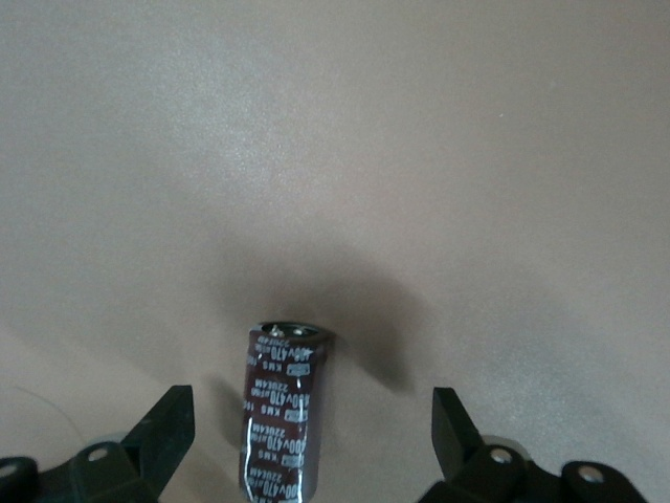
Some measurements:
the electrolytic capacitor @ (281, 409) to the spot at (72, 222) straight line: 4.4 inches
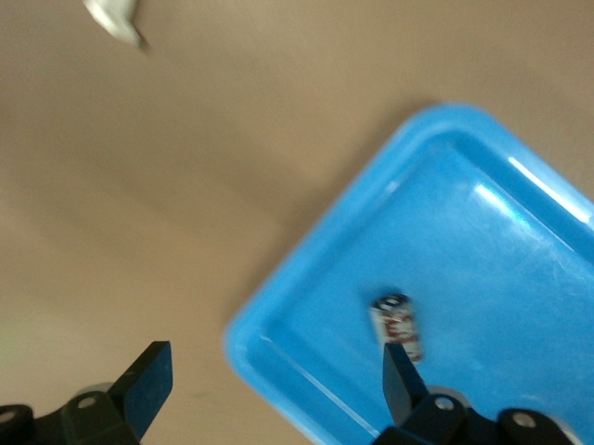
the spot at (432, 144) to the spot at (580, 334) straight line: 6.8 inches
